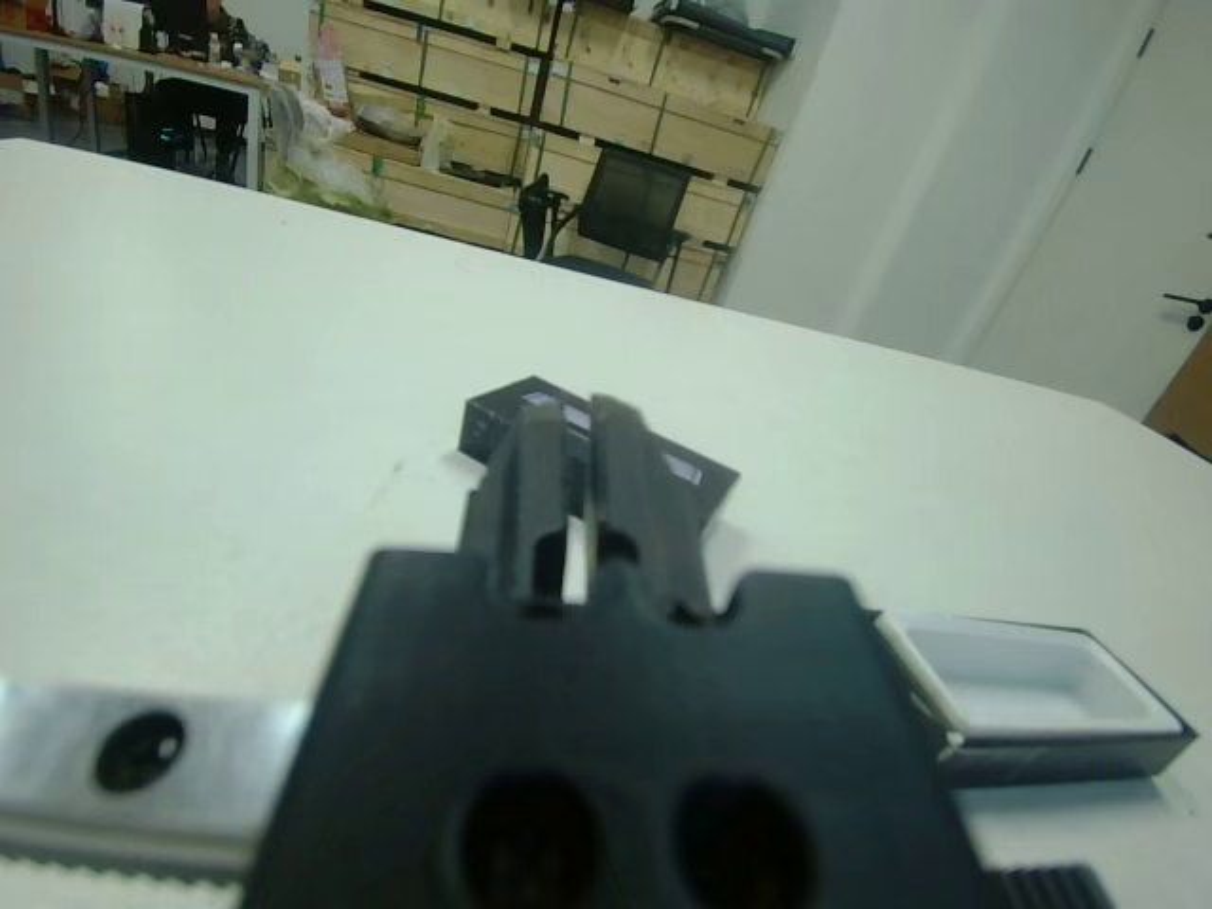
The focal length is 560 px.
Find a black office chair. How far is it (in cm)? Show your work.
Location: (616, 201)
Edge pixels: (521, 191), (672, 227)
Size in the image = sqrt((672 - 521)^2 + (227 - 191)^2) = 155 px
Physical size: about 60.1 cm
Distance from the camera = focal length * physical size / size in the image = 560 * 60.1 / 155 = 217.1 cm
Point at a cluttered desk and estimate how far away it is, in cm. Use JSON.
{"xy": [112, 59], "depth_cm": 231.1}
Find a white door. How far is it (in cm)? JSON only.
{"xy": [1120, 209], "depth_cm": 202.1}
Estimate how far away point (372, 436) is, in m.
0.238
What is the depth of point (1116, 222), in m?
2.024
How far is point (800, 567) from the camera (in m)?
0.233
